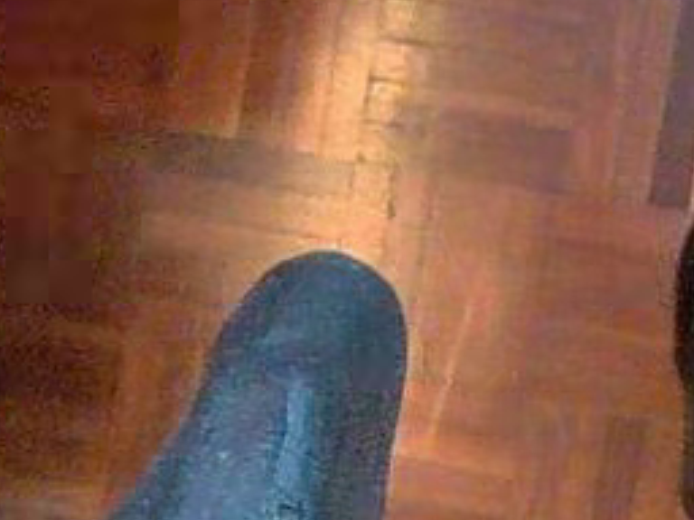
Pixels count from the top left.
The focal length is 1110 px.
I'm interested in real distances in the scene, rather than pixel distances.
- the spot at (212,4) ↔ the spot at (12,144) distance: 15.5 centimeters
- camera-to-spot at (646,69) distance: 62.7 centimeters
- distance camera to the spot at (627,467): 64.7 centimeters
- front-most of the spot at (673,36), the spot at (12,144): The spot at (673,36)
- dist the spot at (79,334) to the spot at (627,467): 35.3 centimeters
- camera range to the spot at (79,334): 71.9 centimeters
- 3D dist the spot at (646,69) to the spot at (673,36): 2.5 centimeters
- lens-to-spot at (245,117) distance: 68.3 centimeters
